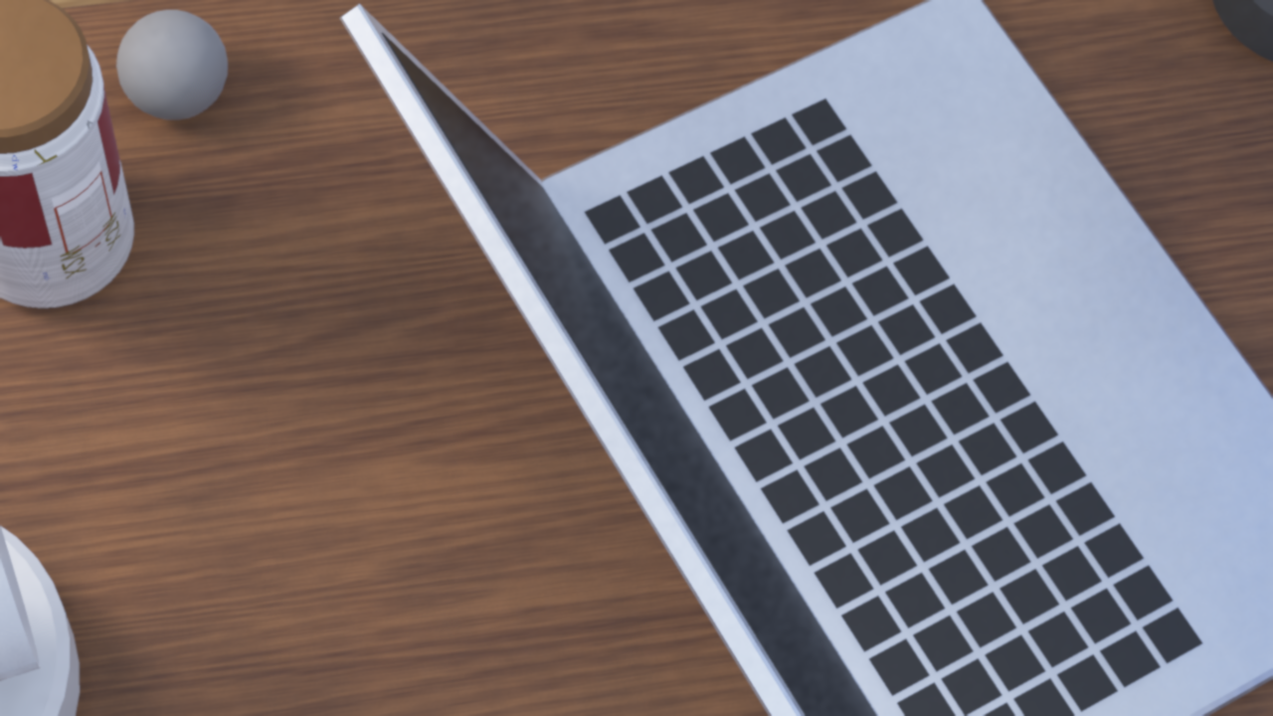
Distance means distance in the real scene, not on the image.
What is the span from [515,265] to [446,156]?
0.146ft

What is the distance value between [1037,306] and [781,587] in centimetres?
18.2

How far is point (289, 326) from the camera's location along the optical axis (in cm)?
101.4

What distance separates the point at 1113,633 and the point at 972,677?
56 mm

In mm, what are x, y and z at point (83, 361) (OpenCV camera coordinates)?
(-209, 1, 1002)

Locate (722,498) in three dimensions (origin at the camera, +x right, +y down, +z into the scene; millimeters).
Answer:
(30, 49, 920)

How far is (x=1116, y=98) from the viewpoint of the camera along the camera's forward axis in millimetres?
1084

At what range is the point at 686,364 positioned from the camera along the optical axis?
1004 millimetres

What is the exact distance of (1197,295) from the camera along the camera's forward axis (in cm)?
103.2

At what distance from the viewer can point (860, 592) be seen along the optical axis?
3.171ft

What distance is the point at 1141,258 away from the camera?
3.403 ft

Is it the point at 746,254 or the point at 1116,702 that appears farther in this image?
the point at 746,254

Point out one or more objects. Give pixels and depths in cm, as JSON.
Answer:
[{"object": "laptop", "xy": [896, 380], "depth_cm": 100.6}]

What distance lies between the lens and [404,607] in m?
0.97

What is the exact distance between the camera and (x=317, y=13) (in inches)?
42.40

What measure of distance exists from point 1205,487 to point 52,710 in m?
0.43

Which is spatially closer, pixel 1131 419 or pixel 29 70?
pixel 29 70

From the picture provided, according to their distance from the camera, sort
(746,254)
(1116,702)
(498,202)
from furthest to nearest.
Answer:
(746,254) → (1116,702) → (498,202)
